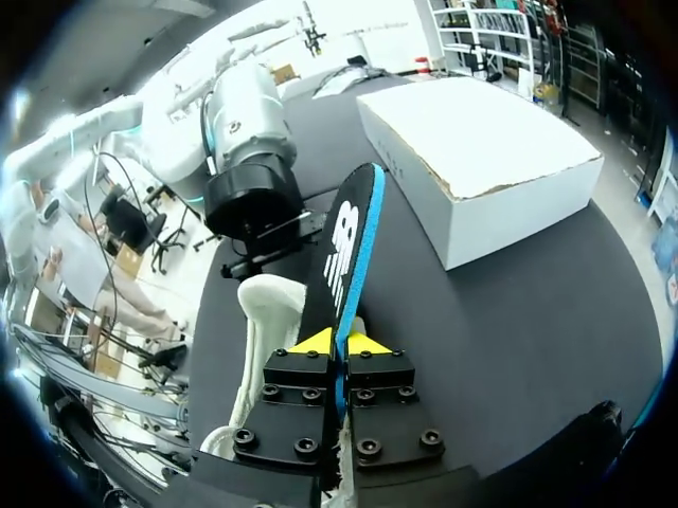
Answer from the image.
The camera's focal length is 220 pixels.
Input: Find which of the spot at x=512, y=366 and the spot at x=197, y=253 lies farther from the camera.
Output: the spot at x=197, y=253
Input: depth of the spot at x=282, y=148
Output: about 22.2 cm
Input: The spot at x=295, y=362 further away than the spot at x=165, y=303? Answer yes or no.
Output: no
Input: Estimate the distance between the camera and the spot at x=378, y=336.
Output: about 21.2 cm
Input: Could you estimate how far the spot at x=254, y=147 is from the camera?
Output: about 20.3 cm
